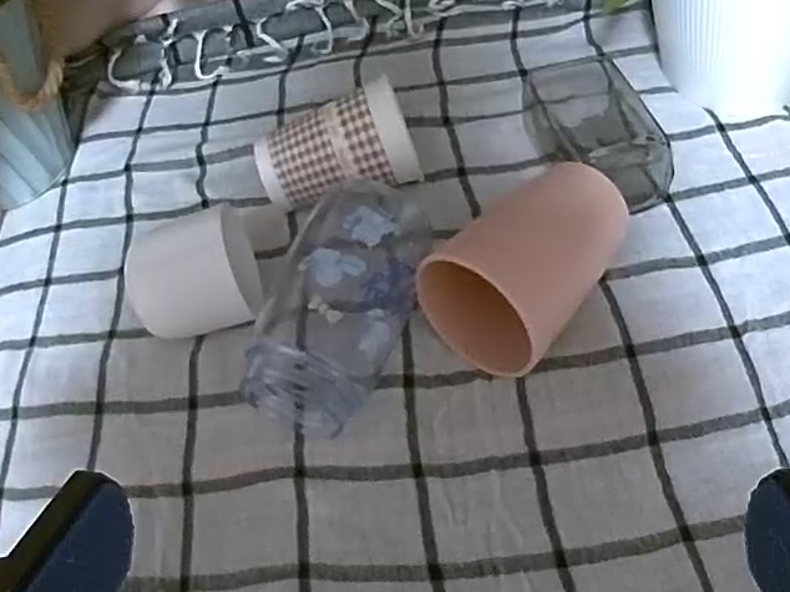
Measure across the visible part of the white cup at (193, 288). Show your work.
Actual size ≈ 6.4 cm
Opposite edges: (176, 220), (205, 332)
Size in the image = √((205 − 176)² + (332 − 220)²) = 116 px
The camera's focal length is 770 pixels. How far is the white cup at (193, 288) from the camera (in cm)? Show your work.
Depth = focal length × actual size / size in the image = 770 × 6.4 / 116 = 42.5 cm
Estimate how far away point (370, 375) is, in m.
0.363
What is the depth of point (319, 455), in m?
0.374
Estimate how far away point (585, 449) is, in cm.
35.9
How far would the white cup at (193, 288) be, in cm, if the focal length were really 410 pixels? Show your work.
Depth = focal length × actual size / size in the image = 410 × 6.4 / 116 = 22.6 cm
